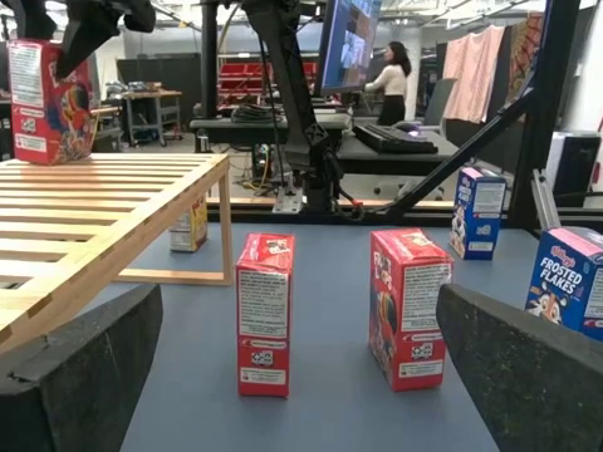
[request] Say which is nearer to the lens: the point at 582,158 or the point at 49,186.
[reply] the point at 49,186
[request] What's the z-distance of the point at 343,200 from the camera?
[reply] 846 mm
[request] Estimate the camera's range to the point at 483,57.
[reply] 5272 mm
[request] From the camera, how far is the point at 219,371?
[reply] 365 mm
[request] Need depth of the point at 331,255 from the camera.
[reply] 627 mm
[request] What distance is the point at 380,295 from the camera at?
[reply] 362 mm
